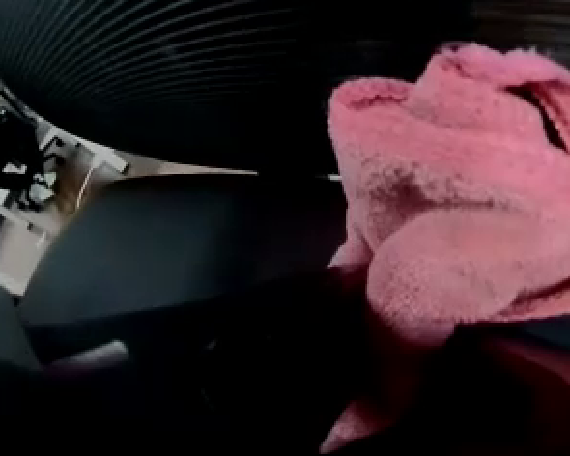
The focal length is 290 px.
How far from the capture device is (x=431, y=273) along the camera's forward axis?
7.8cm

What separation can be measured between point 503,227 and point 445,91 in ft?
0.15

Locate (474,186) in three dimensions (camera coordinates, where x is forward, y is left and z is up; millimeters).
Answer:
(70, -53, 9)

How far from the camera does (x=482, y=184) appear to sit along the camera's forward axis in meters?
0.07

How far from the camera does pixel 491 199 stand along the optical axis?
0.227 ft

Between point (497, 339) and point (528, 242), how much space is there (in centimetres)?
3.0

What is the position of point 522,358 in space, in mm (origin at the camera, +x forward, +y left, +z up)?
(56, -52, -36)

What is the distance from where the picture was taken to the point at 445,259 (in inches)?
3.02

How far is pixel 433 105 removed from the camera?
7.3cm

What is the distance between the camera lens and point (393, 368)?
9.4 cm

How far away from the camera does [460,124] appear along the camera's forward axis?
0.07 metres

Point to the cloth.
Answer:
[478, 211]

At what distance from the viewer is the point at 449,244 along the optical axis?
0.08 m
